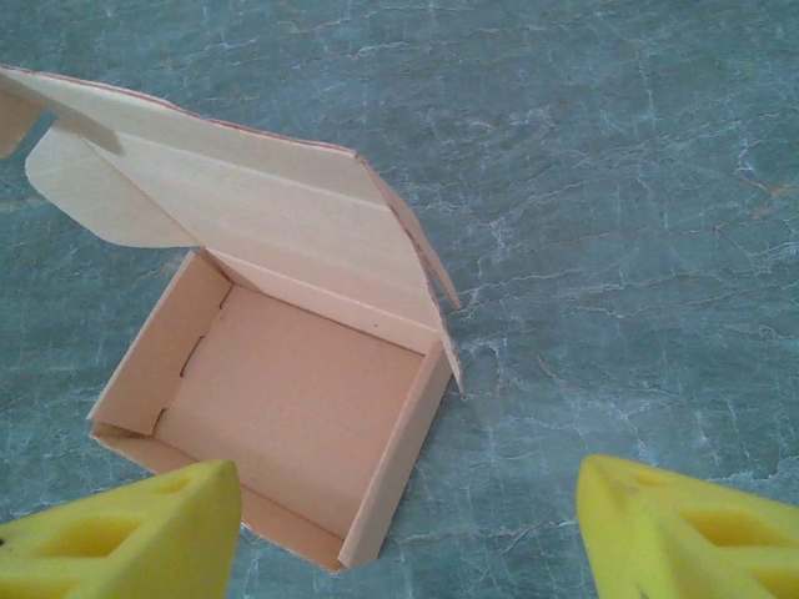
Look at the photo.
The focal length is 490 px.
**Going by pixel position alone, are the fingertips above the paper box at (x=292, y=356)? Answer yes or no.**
no

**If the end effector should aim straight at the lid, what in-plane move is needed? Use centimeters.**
left: 9.8 cm, up: 3.4 cm

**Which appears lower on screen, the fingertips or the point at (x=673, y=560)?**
the point at (x=673, y=560)

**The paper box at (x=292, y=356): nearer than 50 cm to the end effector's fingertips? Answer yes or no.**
yes

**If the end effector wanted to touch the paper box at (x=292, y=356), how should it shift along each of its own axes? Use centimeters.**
left: 6.3 cm, down: 7.9 cm, forward: 16.4 cm

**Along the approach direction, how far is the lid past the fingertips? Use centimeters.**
11.7 cm

